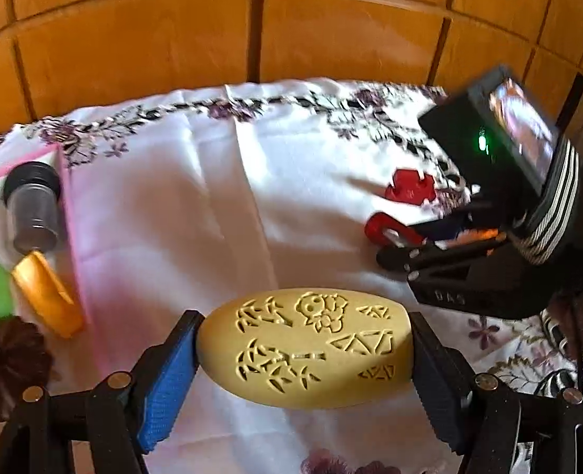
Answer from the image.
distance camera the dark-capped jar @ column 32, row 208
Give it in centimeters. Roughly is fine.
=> 18 centimeters
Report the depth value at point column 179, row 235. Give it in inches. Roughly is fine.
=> 9 inches
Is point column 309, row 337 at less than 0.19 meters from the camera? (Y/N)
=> Y
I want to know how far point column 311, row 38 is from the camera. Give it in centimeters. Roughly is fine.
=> 46 centimeters
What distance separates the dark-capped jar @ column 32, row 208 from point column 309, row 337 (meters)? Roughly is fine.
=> 0.21 meters
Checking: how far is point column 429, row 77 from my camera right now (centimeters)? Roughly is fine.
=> 58 centimeters
